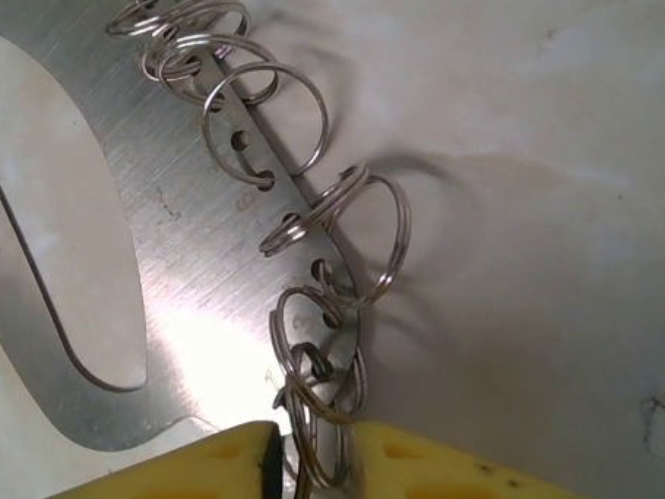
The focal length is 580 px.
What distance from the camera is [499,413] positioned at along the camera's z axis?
0.306 feet

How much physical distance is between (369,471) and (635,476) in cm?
4.2

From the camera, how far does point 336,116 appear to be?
10.6cm

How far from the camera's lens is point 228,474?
72mm

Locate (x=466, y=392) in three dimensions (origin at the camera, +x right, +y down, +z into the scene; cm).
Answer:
(2.2, 2.3, 9.5)

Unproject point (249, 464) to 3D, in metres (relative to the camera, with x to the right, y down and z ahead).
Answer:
(-0.011, 0.028, 0.075)

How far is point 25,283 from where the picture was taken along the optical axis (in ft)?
0.431

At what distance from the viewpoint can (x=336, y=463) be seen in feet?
0.335

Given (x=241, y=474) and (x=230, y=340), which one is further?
(x=230, y=340)

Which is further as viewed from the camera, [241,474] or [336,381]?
[336,381]

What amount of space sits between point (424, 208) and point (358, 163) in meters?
0.015

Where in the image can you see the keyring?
(297, 230)

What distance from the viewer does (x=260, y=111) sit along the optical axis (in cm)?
11.1

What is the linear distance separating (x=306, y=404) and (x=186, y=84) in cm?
6.8

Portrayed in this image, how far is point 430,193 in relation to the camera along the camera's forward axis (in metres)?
0.099

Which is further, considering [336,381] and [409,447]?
[336,381]

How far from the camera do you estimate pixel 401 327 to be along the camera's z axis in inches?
3.91

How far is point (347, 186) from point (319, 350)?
30 millimetres
